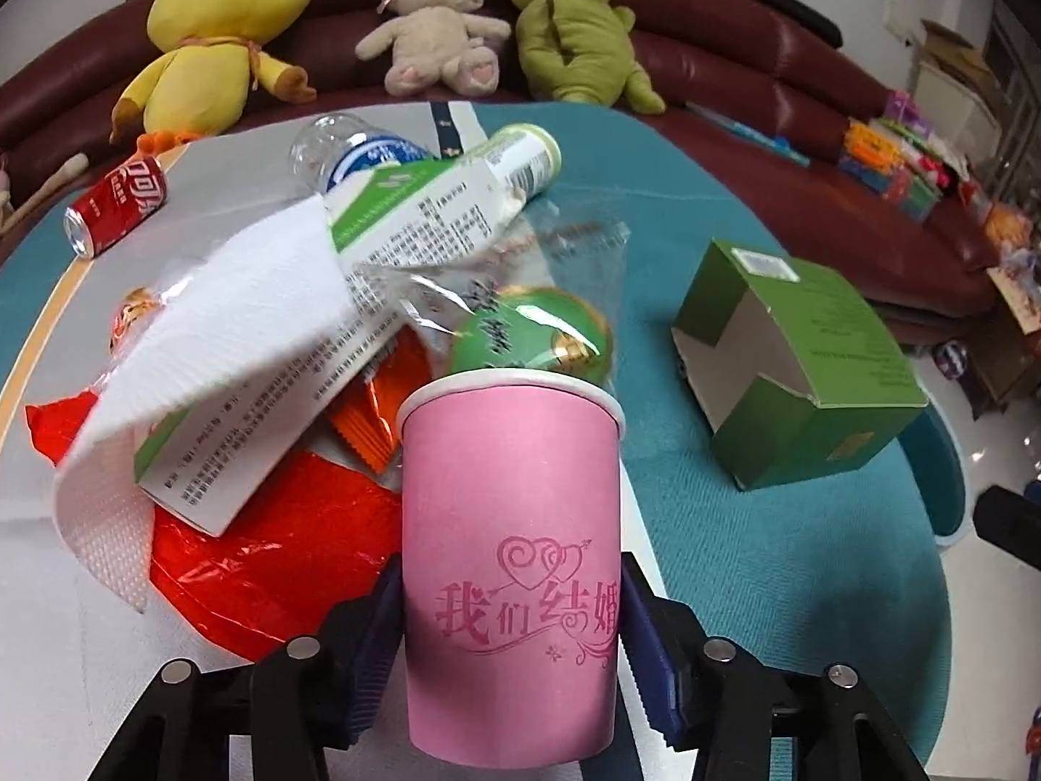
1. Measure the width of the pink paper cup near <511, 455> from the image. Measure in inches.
Approximately 2.0 inches.
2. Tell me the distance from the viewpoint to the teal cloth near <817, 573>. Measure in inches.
Looks like 6.2 inches.
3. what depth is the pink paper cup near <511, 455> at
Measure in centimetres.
The pink paper cup near <511, 455> sits about 9.2 centimetres away.
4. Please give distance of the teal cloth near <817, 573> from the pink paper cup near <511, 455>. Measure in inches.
The distance is about 6.3 inches.
